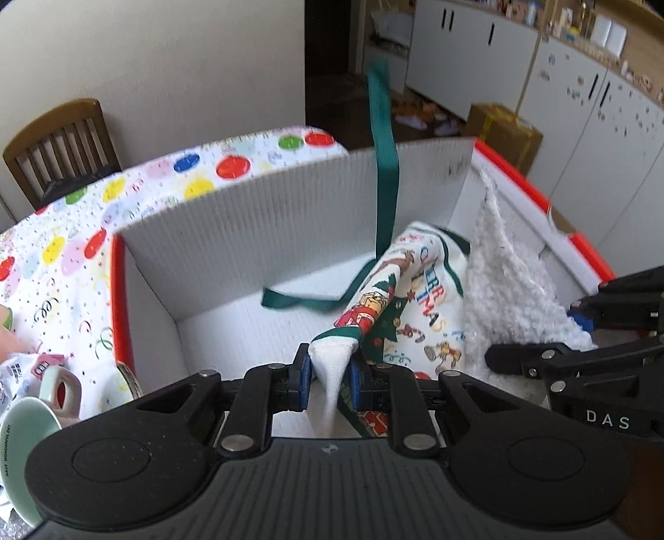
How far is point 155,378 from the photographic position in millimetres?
132

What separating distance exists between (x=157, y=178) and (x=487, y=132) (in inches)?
60.65

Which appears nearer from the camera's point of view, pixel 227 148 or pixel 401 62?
pixel 227 148

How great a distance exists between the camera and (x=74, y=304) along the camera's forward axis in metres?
0.23

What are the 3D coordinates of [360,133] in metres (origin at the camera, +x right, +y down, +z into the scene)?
(0.196, -0.909, 1.817)

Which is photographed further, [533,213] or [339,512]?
[533,213]

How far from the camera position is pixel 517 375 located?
0.458ft

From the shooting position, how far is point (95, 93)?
2.113 feet

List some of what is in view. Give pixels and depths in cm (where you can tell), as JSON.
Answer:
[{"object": "green strap", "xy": [383, 158], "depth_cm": 18.9}, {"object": "mint cup", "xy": [29, 432]}, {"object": "white corrugated box", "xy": [248, 232], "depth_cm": 19.8}, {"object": "Christmas-print cloth", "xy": [409, 299]}, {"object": "white fleecy cloth", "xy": [510, 283], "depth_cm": 14.0}, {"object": "balloon-patterned worktop", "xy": [62, 258], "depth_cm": 26.6}]

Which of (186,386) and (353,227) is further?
(353,227)

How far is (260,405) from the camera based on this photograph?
0.07 meters

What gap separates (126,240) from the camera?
15.5 centimetres

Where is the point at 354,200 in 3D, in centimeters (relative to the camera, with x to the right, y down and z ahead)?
(1.8, -5.5, 21.9)

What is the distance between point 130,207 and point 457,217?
0.36 metres

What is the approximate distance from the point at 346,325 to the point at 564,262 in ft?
0.55

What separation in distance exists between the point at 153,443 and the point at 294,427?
0.15 meters

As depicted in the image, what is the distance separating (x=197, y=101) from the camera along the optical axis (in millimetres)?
873

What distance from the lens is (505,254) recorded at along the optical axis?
0.462 ft
